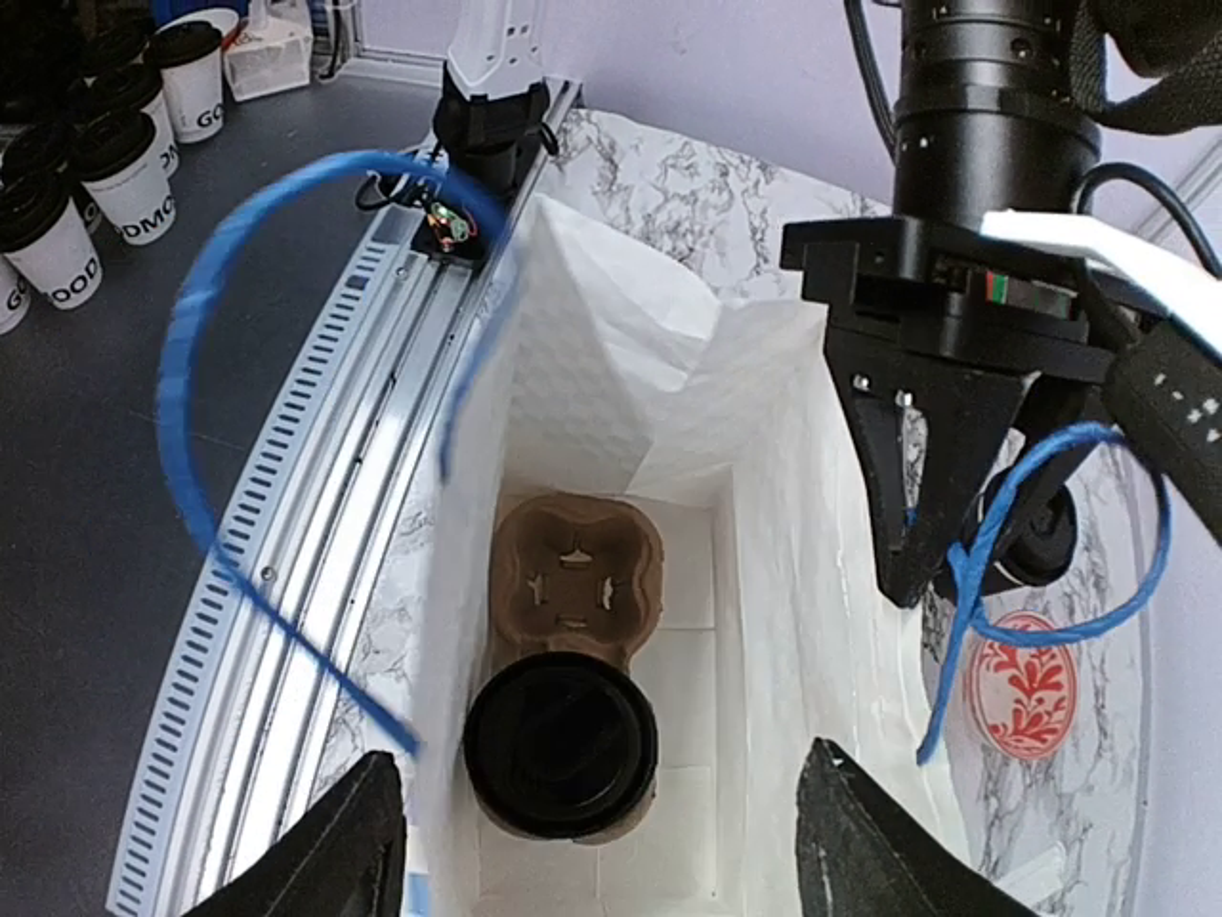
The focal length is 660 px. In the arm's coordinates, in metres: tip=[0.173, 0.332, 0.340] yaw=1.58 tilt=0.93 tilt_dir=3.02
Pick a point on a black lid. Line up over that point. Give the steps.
Black lid: pixel (562, 730)
Where the gripper would land: (526, 769)
Offset right in the image ≈ 0.016 m
Offset up in the image ≈ 0.018 m
Image right, in the arm's axes = (cos(yaw), sin(yaw)) = (cos(1.58), sin(1.58)) = (-0.009, 1.000)
Image up, in the arm's axes = (-sin(yaw), cos(yaw)) = (-1.000, -0.009)
Move = offset right * image right + offset up * image up = 0.016 * (-0.009, 1.000) + 0.018 * (-1.000, -0.009) = (-0.018, 0.016) m
New position = tip + move = (0.173, 0.332) + (-0.018, 0.016) = (0.155, 0.348) m
Distance to move = sqrt((-0.018)^2 + 0.016^2) = 0.024 m
Lined up before the move (within 0.02 m)? 0.024 >= 0.02, so no
